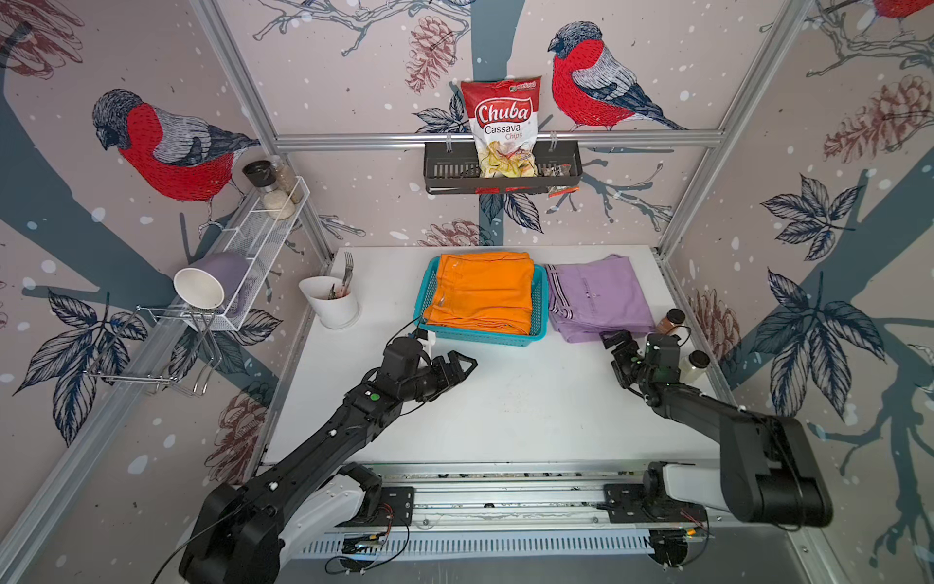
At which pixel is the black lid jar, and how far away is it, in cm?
(263, 180), 79.5 cm
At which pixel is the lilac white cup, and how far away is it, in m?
(209, 284), 0.619 m
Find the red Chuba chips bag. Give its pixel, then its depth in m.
(507, 140), 0.851 m
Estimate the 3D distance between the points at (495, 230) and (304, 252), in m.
0.638
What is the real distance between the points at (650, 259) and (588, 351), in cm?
44.6
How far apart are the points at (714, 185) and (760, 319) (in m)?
0.412
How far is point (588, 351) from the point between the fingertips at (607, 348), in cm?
7.8
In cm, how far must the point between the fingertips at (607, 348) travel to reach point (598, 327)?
10.7
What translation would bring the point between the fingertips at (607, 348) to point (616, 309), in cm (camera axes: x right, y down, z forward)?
6.7, -9.2, 11.3
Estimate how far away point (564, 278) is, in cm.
114.0
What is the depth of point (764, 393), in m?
0.849
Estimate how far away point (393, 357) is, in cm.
62.1
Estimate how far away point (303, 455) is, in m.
0.482
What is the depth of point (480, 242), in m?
1.262
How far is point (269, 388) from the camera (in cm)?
94.9
